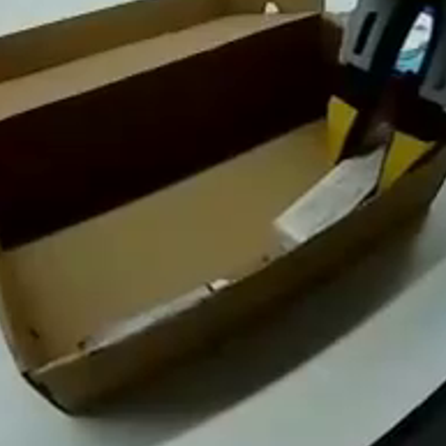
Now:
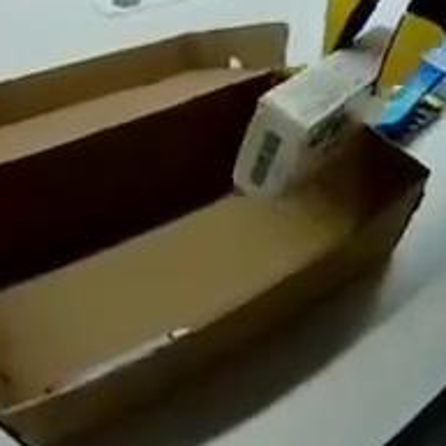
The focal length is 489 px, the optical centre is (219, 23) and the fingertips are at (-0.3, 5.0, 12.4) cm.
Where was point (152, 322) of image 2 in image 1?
[191, 272]
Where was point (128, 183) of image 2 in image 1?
[164, 129]
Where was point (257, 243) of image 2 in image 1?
[296, 191]
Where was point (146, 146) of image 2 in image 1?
[180, 91]
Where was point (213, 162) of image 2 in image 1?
[251, 107]
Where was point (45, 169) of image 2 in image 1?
[76, 116]
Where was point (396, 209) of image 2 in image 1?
[435, 160]
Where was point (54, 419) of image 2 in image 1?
[88, 376]
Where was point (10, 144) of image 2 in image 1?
[39, 91]
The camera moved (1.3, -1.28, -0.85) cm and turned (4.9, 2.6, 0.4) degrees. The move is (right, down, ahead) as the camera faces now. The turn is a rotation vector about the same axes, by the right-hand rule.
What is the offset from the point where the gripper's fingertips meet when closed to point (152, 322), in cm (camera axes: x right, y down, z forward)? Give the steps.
Same point in image 1: (191, 272)
Lens distortion: too large to triangulate
Depth ≈ 27.4 cm
Right of the camera ≈ -4.4 cm
Down from the camera ≈ 19.4 cm
Offset = (right, down, depth) - fingertips = (-4.4, 19.4, 27.4) - (-0.3, 5.0, 12.4) = (-4.1, 14.4, 15.0) cm
Would the fingertips close on that exact spot? no
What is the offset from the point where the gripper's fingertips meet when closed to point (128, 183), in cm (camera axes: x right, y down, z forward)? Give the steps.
Same point in image 1: (164, 129)
Lens distortion: too large to triangulate
Depth ≈ 33.9 cm
Right of the camera ≈ -6.7 cm
Down from the camera ≈ 11.7 cm
Offset = (right, down, depth) - fingertips = (-6.7, 11.7, 33.9) - (-0.3, 5.0, 12.4) = (-6.4, 6.7, 21.5) cm
Would the fingertips close on that exact spot? no
